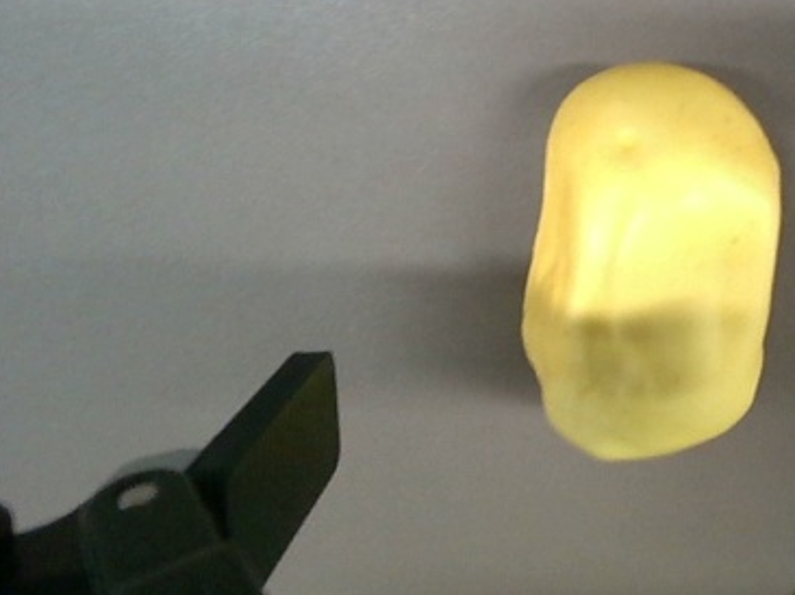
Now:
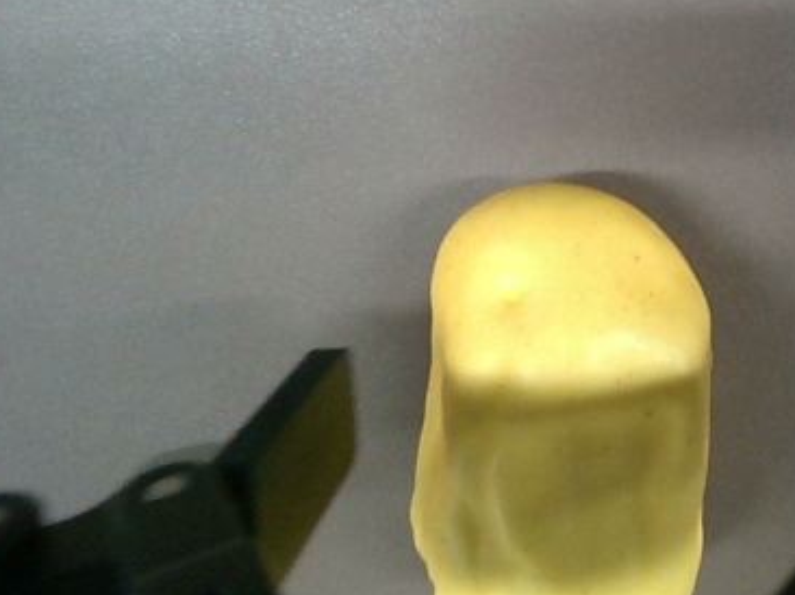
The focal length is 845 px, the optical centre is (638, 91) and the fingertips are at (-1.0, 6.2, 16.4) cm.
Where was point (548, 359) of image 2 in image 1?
[656, 191]
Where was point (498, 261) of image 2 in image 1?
[616, 116]
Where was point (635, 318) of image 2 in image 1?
[726, 163]
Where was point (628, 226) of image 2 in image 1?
[722, 96]
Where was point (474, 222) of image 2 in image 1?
[592, 87]
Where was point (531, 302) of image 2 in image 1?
[643, 148]
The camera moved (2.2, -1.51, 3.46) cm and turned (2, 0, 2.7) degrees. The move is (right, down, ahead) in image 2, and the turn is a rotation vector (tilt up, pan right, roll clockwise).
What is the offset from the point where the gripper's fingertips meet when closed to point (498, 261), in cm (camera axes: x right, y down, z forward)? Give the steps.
Match in image 1: (616, 116)
Lens distortion: small
Corrected for the turn = (616, 116) rotated by (-2, 0, -2.7) degrees = (618, 147)
Shift in x = 618 - 498 = 120 px
Pixels from centre = 618 - 638 = -20 px
Depth = (focal length * move right - pixels from centre * move ahead) / shift = (845 * 2.2 - (-20) * 3.46) / 120 = (1859 - (-69.2)) / 120 = 1928.2 / 120 = 16.1 cm
Right of the camera = (x - centre x) * depth / focal length = (498 - 638) * 16.1 / 845 = -2.7 cm
Down from the camera = (y - centre y) * depth / focal length = (261 - 91) * 16.1 / 845 = 3.2 cm
Offset = (right, down, depth) - fingertips = (-2.7, 3.2, 16.1) - (-1.0, 6.2, 16.4) = (-1.7, -3.0, -0.3) cm
If I closed now, would that point be between the fingertips? no
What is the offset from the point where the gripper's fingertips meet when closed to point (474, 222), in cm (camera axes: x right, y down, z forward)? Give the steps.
Match in image 1: (592, 87)
Lens distortion: small
Corrected for the turn = (592, 87) rotated by (-2, 0, -2.7) degrees = (593, 119)
Shift in x = 593 - 474 = 119 px
Pixels from centre = 593 - 638 = -45 px
Depth = (focal length * move right - pixels from centre * move ahead) / shift = (845 * 2.2 - (-45) * 3.46) / 119 = (1859 - (-155.7)) / 119 = 2014.7 / 119 = 16.9 cm
Right of the camera = (x - centre x) * depth / focal length = (474 - 638) * 16.9 / 845 = -3.3 cm
Down from the camera = (y - centre y) * depth / focal length = (222 - 91) * 16.9 / 845 = 2.6 cm
Offset = (right, down, depth) - fingertips = (-3.3, 2.6, 16.9) - (-1.0, 6.2, 16.4) = (-2.3, -3.6, 0.5) cm
If I closed now, would that point be between the fingertips? no
